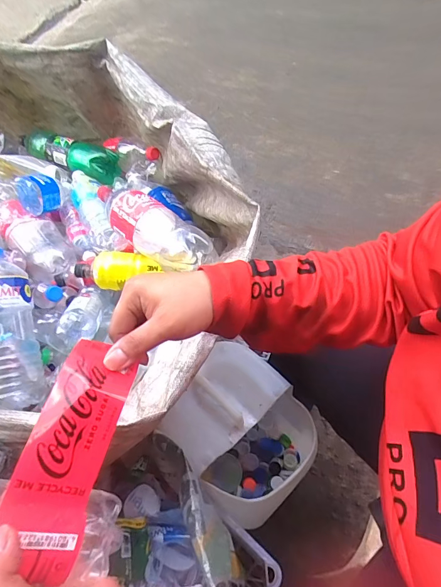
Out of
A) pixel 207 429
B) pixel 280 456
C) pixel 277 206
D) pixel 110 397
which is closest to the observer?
pixel 110 397

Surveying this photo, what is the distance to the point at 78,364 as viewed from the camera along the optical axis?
0.259 m

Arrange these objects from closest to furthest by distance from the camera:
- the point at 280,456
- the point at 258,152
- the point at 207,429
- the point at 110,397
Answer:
the point at 110,397, the point at 207,429, the point at 280,456, the point at 258,152

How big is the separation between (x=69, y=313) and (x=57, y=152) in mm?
455

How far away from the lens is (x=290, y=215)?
1532 mm

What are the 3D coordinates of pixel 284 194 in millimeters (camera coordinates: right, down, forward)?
(287, -443, 1623)

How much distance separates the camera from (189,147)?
0.647 metres

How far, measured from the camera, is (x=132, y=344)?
26.8cm

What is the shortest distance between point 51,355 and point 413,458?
2.286 ft

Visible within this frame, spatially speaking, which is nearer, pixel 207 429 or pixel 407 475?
pixel 407 475

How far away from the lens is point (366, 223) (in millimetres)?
1419

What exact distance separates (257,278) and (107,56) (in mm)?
727

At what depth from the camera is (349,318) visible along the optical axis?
330 millimetres

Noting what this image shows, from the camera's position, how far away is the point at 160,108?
2.345 feet

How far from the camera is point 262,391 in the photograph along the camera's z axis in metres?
0.676

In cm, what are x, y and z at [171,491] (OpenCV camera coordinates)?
(-8.8, 36.0, 66.8)

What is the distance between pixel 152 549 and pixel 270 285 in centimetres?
51.1

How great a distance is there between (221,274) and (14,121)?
3.204 ft

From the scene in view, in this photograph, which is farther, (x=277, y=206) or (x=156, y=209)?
(x=277, y=206)

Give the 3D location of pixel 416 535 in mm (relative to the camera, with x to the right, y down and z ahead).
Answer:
(128, 157, 234)

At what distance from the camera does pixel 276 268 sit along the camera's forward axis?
319 mm

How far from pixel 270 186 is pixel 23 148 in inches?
39.85

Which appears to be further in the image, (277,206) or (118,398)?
(277,206)
